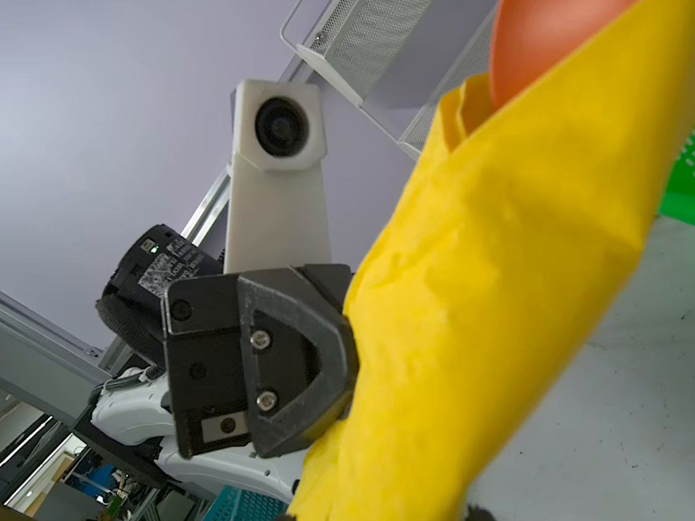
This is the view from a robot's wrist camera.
depth reading for pixel (635,518) (cm):
25.6
depth of pixel (640,511) (cm):
25.5
depth to pixel (263,427) (cm):
14.9
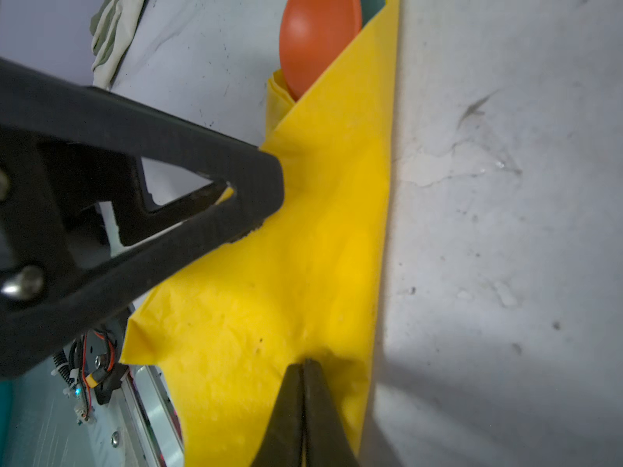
depth reading for pixel (568,322) (cm):
6.7
depth of pixel (444,214) (cm):
8.4
depth to pixel (202,96) (cm):
17.8
